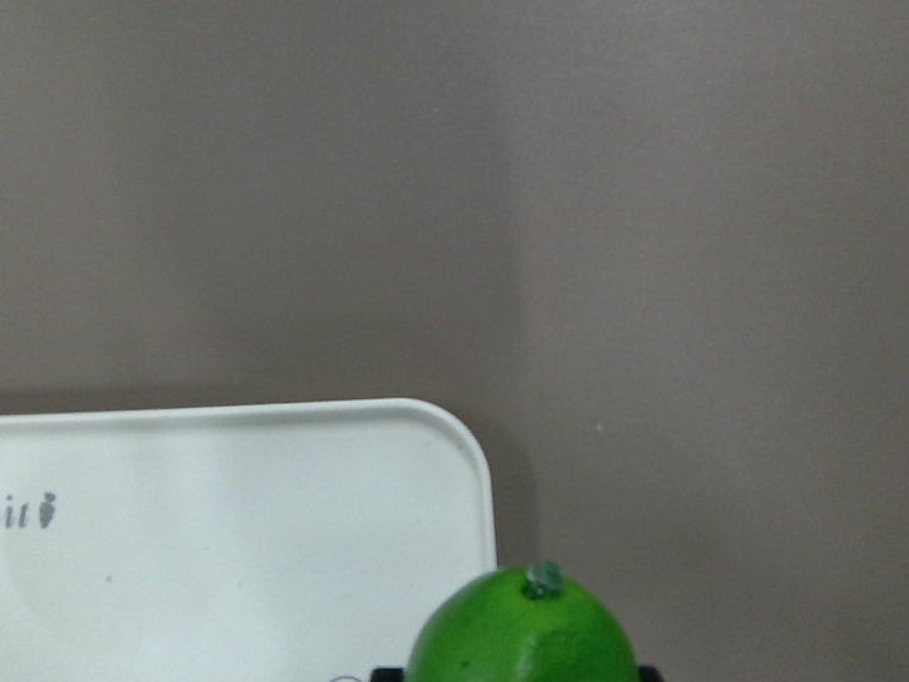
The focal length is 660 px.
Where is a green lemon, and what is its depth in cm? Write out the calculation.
Position in the image: (516, 625)
Opposite edges: (426, 622), (617, 622)
Size in the image = 617 − 426 = 191 px
Physical size ≈ 4.1 cm
Distance = focal length × physical size ÷ size in the image = 660 × 4.1 ÷ 191 = 14.2 cm
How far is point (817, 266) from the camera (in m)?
0.242
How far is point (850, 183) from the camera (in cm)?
23.7
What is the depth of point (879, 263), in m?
0.239
